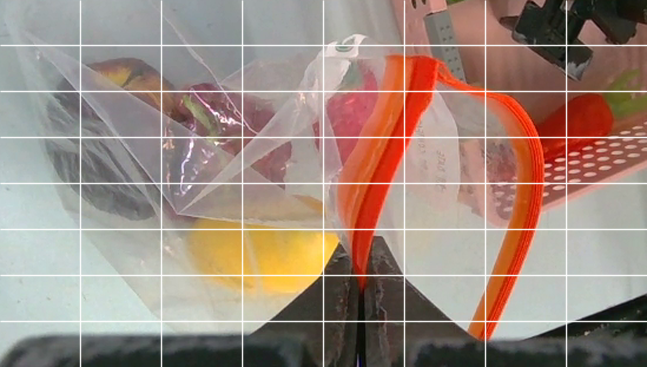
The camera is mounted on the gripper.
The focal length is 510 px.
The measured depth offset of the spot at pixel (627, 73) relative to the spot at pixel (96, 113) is 4.8 inches.
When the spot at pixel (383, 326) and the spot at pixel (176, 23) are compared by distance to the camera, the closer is the spot at pixel (383, 326).
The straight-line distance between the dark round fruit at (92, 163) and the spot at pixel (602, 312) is 18.1 inches.
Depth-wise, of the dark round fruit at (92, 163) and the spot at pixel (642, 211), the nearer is the dark round fruit at (92, 163).
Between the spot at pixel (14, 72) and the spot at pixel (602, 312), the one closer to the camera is the spot at pixel (14, 72).
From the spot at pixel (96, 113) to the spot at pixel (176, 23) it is 3.0 inches.
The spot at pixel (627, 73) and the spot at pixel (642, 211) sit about 5.4 inches from each other.
